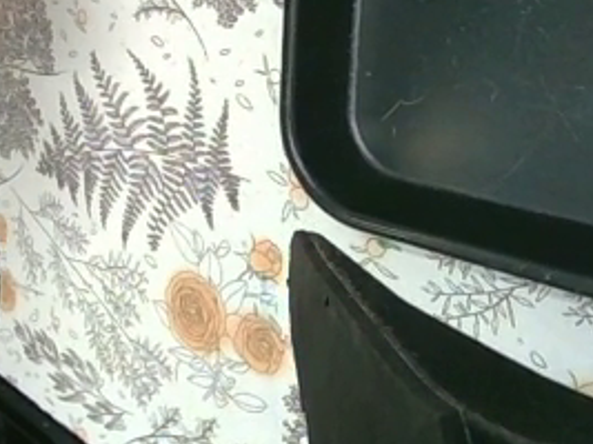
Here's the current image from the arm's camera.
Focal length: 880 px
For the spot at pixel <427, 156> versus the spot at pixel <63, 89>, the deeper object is the spot at pixel <63, 89>.
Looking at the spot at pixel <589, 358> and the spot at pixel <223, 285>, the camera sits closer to the spot at pixel <589, 358>.
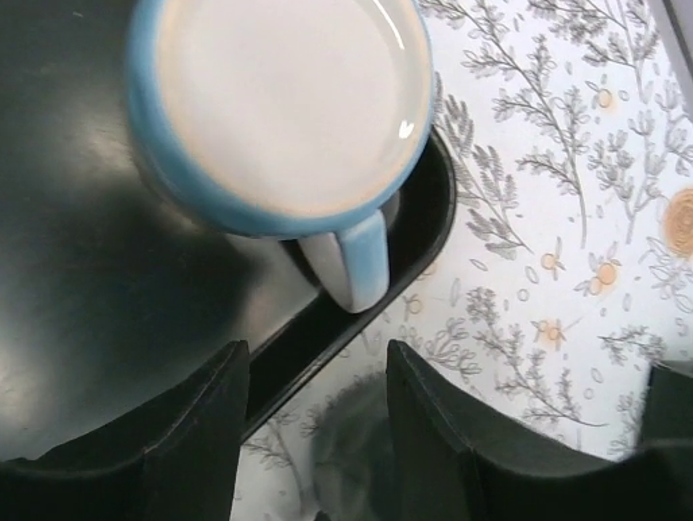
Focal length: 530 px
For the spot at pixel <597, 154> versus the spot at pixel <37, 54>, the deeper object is the spot at pixel <597, 154>.
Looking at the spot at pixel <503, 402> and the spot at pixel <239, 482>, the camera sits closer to the spot at pixel <239, 482>.
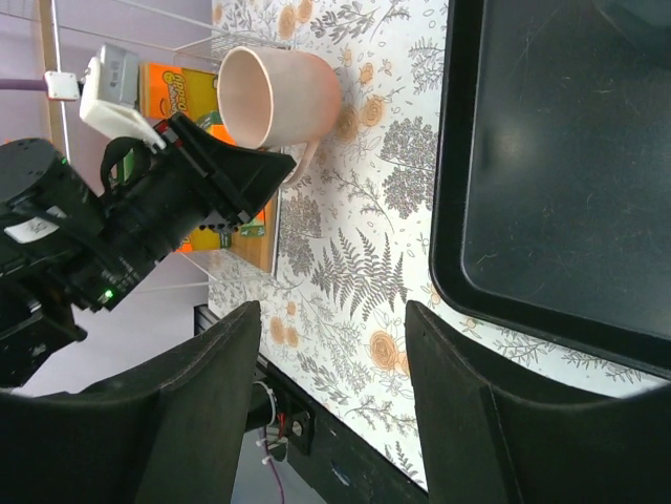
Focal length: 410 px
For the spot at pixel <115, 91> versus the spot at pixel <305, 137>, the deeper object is the spot at pixel <305, 137>.
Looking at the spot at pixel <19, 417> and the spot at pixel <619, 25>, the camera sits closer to the spot at pixel <19, 417>.
